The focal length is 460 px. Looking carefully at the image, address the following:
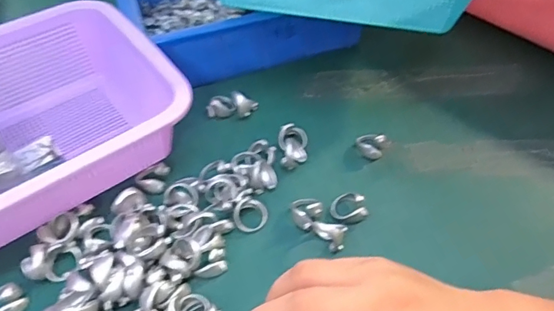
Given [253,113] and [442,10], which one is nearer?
[442,10]

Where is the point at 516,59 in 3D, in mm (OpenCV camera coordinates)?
(247, -99, 463)

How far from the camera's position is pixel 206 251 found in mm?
329

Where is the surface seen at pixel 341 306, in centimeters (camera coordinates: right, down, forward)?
(2.8, 6.6, 20.1)

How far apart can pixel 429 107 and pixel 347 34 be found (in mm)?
118

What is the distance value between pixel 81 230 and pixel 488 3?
0.487 metres

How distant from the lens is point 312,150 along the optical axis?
1.335 ft

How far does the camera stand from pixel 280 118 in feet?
1.415

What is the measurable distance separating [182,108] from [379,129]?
6.97 inches

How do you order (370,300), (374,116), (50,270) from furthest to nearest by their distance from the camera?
(374,116) > (50,270) > (370,300)

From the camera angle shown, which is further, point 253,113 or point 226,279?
point 253,113

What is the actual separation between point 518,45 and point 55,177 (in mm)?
465

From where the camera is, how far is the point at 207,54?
0.428 metres

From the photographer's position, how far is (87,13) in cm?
42.1

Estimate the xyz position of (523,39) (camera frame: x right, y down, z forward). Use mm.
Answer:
(274, -129, 499)

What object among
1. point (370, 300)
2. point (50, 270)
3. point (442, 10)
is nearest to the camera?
point (370, 300)

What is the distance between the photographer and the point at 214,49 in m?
0.429

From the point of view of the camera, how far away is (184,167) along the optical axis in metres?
0.402

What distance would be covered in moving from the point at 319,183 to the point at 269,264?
0.085m

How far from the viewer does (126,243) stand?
12.81 inches

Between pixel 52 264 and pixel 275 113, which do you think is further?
pixel 275 113

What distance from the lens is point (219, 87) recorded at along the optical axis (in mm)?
465

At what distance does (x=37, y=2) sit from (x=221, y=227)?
414mm
